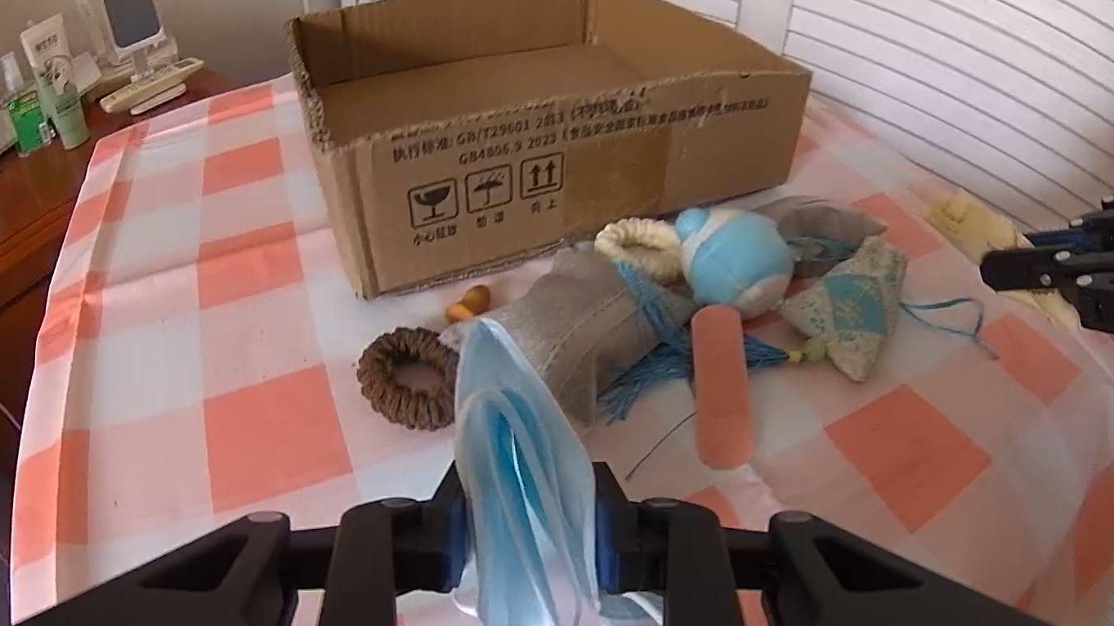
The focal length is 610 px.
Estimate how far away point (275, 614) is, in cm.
7.3
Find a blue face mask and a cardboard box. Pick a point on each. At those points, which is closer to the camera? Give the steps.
Blue face mask: pixel (522, 462), depth ≈ 12.4 cm
Cardboard box: pixel (481, 127), depth ≈ 22.0 cm
Compare the depths: 12.4 < 22.0
Closer: blue face mask
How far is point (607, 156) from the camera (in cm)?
25.6
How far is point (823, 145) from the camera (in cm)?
36.5
